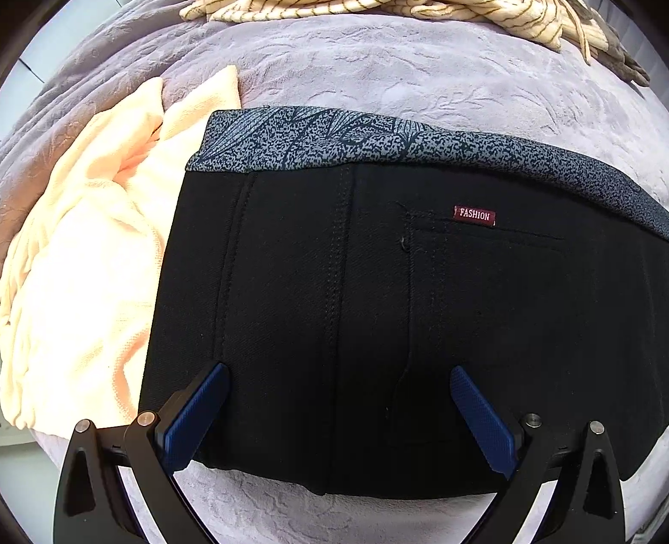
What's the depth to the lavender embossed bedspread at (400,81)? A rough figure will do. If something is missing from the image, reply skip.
16 cm.
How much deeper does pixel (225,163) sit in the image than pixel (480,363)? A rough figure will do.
4 cm.
